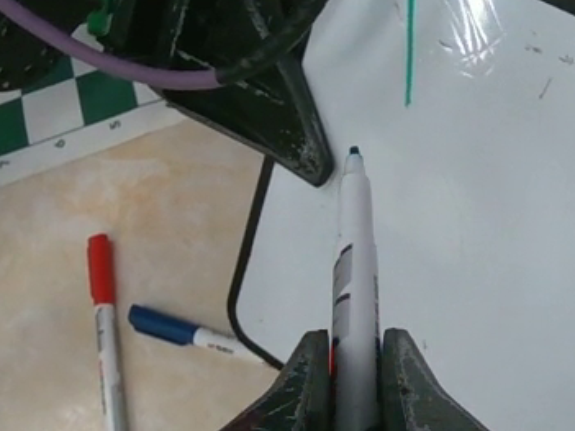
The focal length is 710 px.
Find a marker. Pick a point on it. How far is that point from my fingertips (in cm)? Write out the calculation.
Where the fingertips would meet: at (361, 344), depth ≈ 14.9 cm
Marker: at (156, 323), depth ≈ 38.8 cm
Forward = object depth - fingertip depth = 38.8 - 14.9 = 23.9 cm
Right of the fingertips ≈ -11.9 cm
Down from the fingertips ≈ 2.2 cm
Total distance = √(forward² + right² + down²) = √(23.9² + (-11.9)² + 2.2²) = 26.8 cm
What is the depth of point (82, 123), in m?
0.440
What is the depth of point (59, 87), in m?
0.449
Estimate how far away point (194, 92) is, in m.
0.295
